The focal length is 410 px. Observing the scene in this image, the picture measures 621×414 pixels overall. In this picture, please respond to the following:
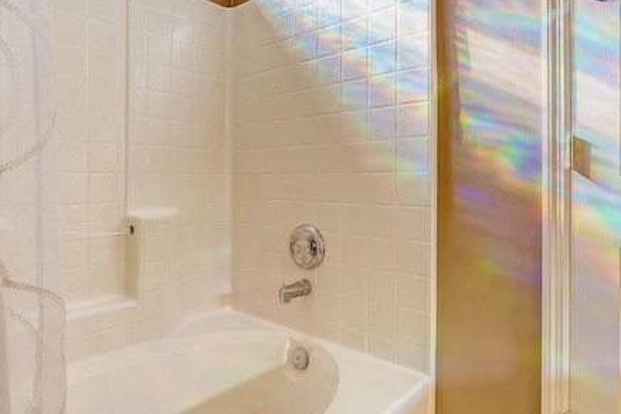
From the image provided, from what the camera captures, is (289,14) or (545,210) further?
(289,14)

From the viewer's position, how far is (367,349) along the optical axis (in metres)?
1.48

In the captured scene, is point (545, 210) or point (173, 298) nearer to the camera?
point (545, 210)

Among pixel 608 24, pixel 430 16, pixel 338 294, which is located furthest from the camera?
pixel 338 294

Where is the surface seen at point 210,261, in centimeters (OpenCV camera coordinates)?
(-47, 25, 191)

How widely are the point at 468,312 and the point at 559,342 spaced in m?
0.24

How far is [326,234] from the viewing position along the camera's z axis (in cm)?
159

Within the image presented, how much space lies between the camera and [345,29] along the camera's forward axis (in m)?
1.49

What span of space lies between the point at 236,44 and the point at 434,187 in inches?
46.7

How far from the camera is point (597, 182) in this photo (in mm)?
1071

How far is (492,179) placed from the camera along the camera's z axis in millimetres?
1228

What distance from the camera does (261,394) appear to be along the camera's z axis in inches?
65.1

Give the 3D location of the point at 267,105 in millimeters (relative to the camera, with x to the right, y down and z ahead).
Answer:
(-192, -448, 1774)

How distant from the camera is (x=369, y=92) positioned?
1.44m

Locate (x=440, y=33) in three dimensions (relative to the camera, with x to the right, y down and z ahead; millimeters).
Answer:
(414, -558, 1296)

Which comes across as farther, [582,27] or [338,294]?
[338,294]

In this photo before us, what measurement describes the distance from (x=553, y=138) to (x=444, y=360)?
0.74 meters

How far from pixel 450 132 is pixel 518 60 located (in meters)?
0.27

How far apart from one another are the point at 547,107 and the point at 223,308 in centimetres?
156

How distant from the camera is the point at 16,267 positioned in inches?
18.9

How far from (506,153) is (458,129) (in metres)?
0.16

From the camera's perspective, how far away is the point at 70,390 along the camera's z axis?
132cm

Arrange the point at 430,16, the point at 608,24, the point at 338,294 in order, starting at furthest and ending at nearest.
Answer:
the point at 338,294, the point at 430,16, the point at 608,24
